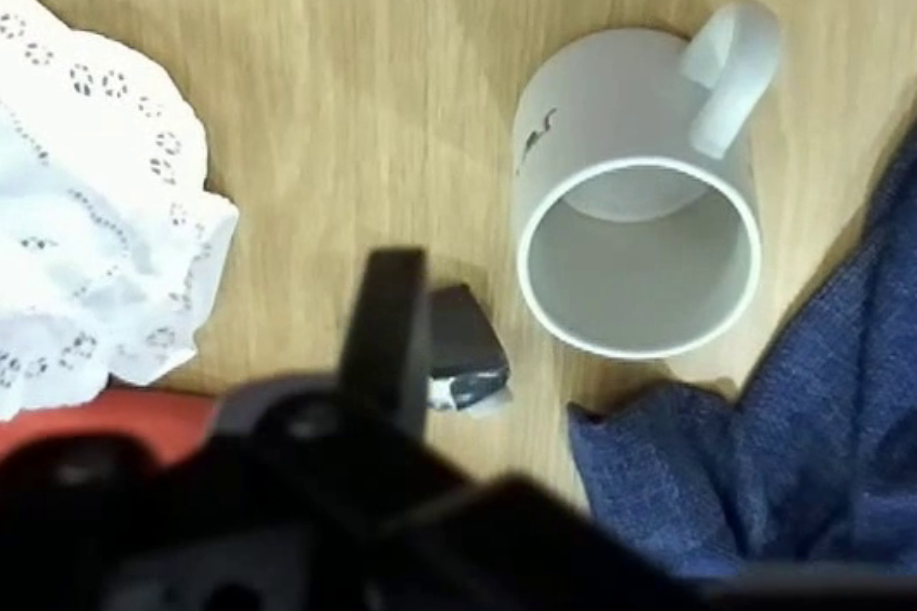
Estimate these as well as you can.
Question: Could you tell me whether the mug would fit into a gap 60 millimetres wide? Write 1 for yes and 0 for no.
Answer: 0

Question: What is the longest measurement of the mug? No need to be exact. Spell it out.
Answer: one hundred thirty-one millimetres

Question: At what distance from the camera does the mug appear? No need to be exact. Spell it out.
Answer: five hundred fifty millimetres

